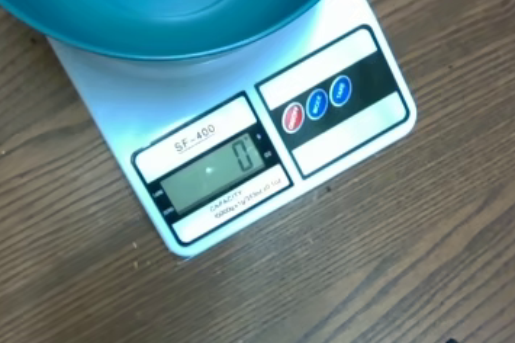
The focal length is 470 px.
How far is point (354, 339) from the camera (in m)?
0.267
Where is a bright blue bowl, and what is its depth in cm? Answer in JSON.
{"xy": [132, 3], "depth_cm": 22.1}
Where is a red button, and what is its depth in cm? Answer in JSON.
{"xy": [293, 115], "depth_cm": 24.3}
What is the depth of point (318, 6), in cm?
23.9
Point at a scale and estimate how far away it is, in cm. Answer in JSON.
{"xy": [235, 127], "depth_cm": 24.1}
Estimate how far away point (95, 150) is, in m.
0.257
